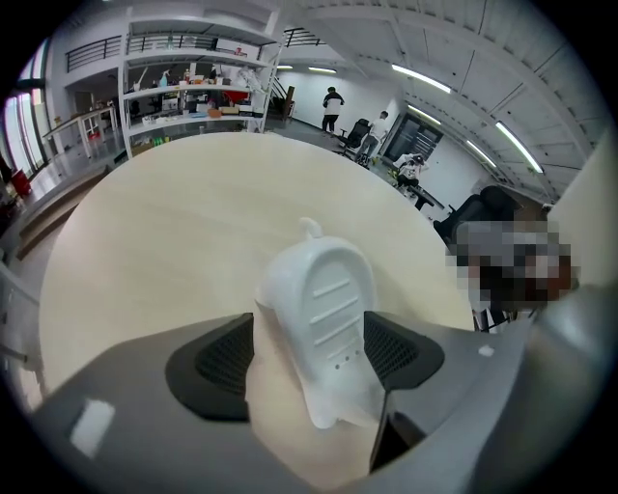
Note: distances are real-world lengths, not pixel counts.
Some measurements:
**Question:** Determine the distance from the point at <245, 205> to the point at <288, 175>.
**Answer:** 170 mm

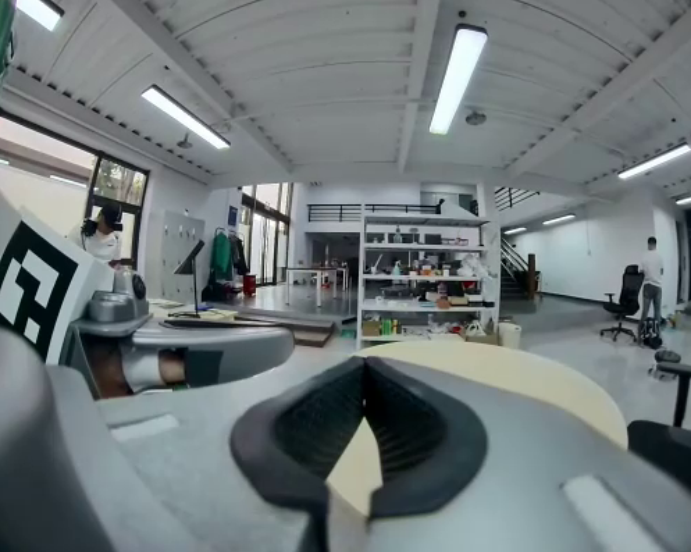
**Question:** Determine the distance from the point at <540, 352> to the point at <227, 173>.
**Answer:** 5953 mm

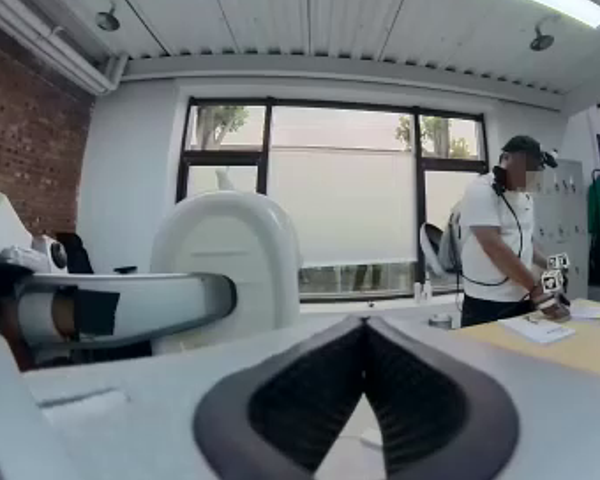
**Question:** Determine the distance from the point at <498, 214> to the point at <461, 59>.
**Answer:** 1993 mm

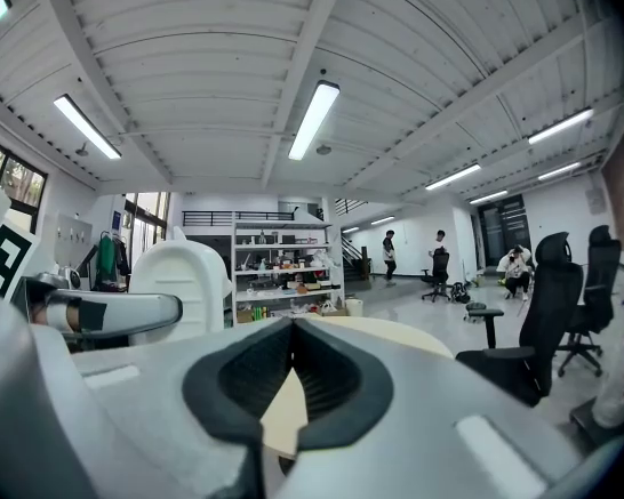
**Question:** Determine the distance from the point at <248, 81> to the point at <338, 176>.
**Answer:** 2569 mm

